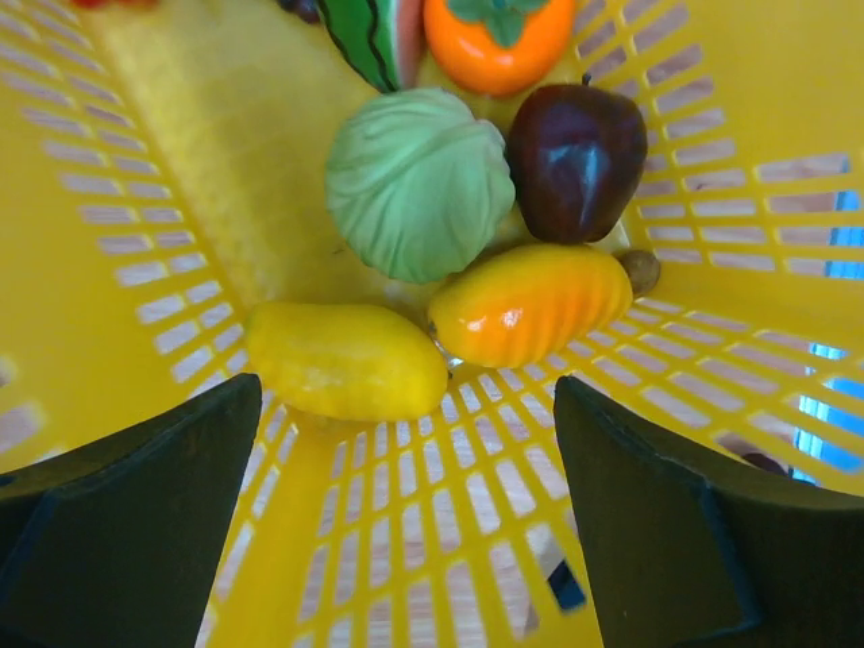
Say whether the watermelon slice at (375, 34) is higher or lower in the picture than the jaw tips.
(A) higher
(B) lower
A
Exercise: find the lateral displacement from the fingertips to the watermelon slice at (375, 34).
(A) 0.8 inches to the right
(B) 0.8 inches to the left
B
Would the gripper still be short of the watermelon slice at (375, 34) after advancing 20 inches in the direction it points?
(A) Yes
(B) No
B
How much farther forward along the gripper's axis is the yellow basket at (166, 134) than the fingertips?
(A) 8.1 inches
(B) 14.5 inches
A
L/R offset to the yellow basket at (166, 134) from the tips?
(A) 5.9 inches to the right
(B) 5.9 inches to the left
B
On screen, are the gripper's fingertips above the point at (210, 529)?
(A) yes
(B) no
A
